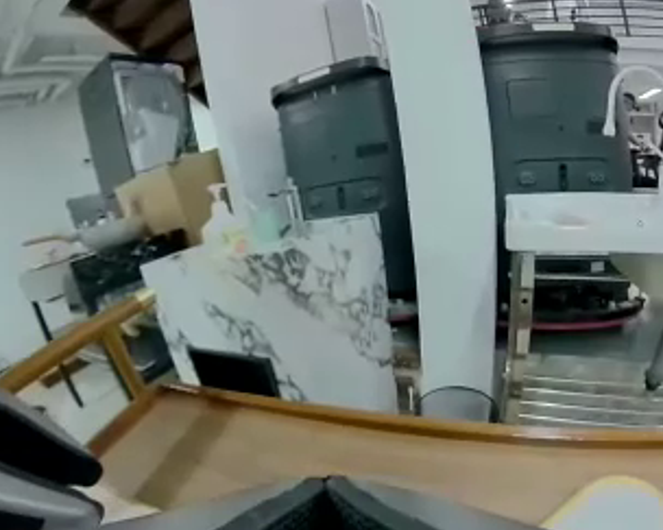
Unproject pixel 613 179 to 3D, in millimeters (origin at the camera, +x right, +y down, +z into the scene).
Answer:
(873, -296, 846)

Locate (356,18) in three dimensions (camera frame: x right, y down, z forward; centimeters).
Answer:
(16.4, -164.7, 198.2)

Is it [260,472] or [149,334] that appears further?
[149,334]

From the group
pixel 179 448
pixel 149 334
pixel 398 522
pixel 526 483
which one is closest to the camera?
pixel 398 522

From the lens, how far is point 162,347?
1.390 meters

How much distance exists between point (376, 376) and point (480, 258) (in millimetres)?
426

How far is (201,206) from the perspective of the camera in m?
1.355

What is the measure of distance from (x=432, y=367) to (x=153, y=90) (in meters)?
2.250

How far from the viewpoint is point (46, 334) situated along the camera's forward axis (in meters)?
1.473

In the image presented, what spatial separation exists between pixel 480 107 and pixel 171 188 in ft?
3.722

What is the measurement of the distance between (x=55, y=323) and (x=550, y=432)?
12.451 feet

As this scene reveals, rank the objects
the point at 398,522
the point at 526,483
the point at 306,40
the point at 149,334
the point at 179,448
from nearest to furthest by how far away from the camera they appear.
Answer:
1. the point at 398,522
2. the point at 526,483
3. the point at 179,448
4. the point at 149,334
5. the point at 306,40

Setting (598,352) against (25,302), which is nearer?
(598,352)

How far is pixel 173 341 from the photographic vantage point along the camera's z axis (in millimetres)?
777

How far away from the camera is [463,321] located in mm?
863

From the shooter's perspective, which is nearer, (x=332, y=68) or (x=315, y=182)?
(x=332, y=68)

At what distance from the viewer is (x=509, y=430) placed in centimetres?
23.7

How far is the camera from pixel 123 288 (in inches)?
42.97

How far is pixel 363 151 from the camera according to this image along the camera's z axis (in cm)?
119.3

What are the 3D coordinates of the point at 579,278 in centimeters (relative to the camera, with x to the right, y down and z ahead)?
(73.9, 1.7, 85.5)

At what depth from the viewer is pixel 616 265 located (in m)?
0.669

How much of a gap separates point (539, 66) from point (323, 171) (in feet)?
2.689

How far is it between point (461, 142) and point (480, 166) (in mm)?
73
